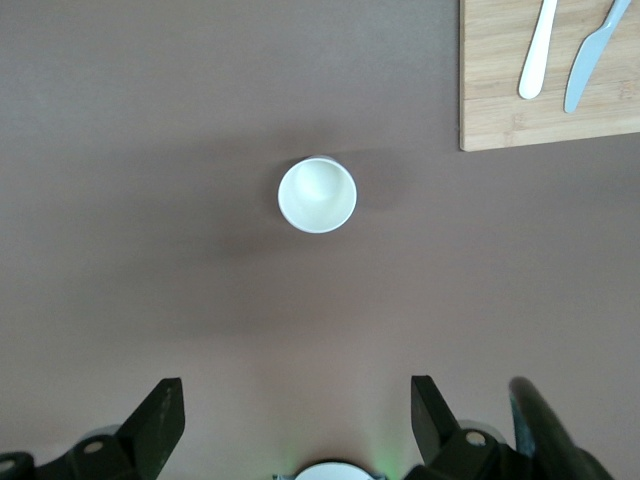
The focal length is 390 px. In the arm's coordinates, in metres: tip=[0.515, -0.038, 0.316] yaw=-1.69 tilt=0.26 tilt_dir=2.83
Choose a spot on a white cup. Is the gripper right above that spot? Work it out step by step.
White cup: pixel (316, 192)
Going straight down, the gripper lands at: (323, 199)
Gap right in the picture ≈ -0.009 m
Gap up in the picture ≈ 0.005 m
Picture right, in the arm's axes = (cos(yaw), sin(yaw)) = (cos(-1.69), sin(-1.69)) = (-0.119, -0.993)
Picture up, in the arm's axes = (-sin(yaw), cos(yaw)) = (0.993, -0.119)
Move = gap right * picture right + gap up * picture up = -0.009 * (-0.119, -0.993) + 0.005 * (0.993, -0.119) = (0.006, 0.008) m
New position = tip + move = (0.515, -0.038) + (0.006, 0.008) = (0.521, -0.030) m
Distance to move = sqrt(0.006^2 + 0.008^2) = 0.010 m
Lined up (within 0.02 m)? 0.010 < 0.02, so yes
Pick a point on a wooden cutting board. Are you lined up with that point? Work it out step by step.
Wooden cutting board: pixel (496, 27)
Going straight down, the gripper lands at: (323, 199)
Gap right in the picture ≈ 0.174 m
Gap up in the picture ≈ 0.175 m
Picture right, in the arm's axes = (cos(yaw), sin(yaw)) = (cos(-1.69), sin(-1.69)) = (-0.119, -0.993)
Picture up, in the arm's axes = (-sin(yaw), cos(yaw)) = (0.993, -0.119)
Move = gap right * picture right + gap up * picture up = 0.174 * (-0.119, -0.993) + 0.175 * (0.993, -0.119) = (0.153, -0.194) m
New position = tip + move = (0.515, -0.038) + (0.153, -0.194) = (0.668, -0.232) m
Distance to move = sqrt(0.153^2 + (-0.194)^2) = 0.247 m
Lined up (within 0.02 m)? 0.247 >= 0.02, so no
